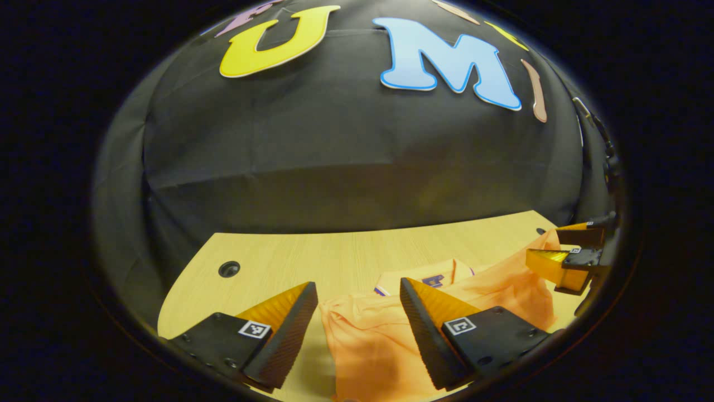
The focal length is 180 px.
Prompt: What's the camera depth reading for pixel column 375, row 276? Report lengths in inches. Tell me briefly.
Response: 11.8 inches from the camera.

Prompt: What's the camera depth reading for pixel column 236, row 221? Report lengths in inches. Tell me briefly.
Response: 16.1 inches from the camera.

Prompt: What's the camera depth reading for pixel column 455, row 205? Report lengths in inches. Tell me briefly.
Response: 16.6 inches from the camera.

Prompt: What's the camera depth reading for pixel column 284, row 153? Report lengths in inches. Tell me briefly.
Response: 13.3 inches from the camera.

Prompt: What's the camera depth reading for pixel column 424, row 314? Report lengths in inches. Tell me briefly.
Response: 3.2 inches from the camera.

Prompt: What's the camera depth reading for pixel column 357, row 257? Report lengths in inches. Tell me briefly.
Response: 13.8 inches from the camera.

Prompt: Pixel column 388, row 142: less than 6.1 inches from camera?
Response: no

